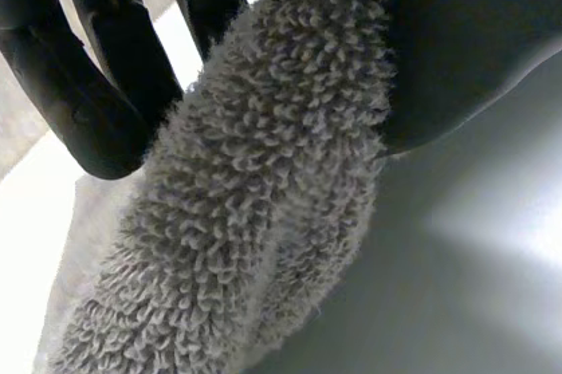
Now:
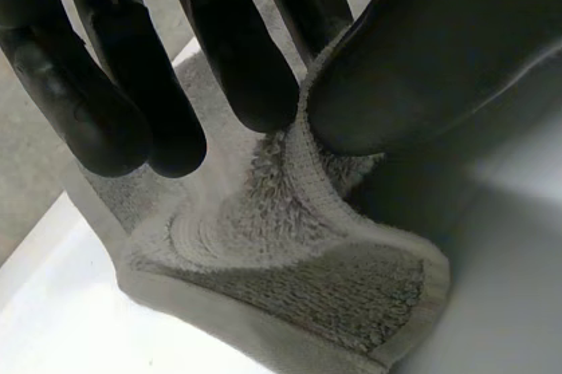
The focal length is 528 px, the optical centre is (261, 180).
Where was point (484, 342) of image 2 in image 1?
out of view
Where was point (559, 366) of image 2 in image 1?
out of view
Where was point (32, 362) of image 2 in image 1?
out of view
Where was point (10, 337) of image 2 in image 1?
out of view
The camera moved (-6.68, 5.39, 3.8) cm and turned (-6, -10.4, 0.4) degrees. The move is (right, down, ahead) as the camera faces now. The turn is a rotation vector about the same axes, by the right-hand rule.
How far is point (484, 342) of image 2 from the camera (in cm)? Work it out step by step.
Same point in image 1: out of view, so can't triangulate
Depth ≈ 13.7 cm
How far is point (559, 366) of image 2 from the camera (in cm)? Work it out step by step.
Same point in image 1: out of view, so can't triangulate
Depth ≈ 12.1 cm
